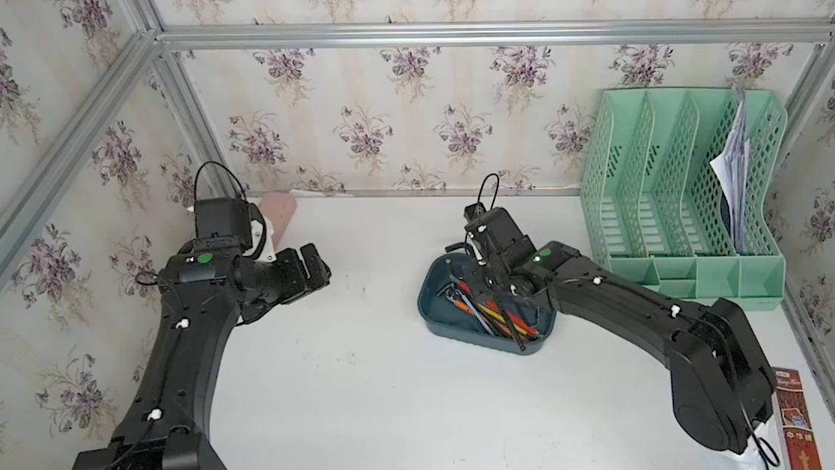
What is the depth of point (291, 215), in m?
1.187
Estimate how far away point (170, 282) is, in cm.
55.3
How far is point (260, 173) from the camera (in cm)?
122.6
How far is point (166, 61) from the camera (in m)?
0.981
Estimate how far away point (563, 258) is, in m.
0.683
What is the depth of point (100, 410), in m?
0.842
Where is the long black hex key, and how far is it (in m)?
(473, 307), 1.016 m
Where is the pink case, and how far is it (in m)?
(277, 205), 1.177 m
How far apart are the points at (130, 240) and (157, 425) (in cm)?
61.8
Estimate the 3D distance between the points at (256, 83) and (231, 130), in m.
0.140
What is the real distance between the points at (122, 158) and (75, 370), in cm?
34.3
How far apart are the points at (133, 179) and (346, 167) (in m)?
0.417
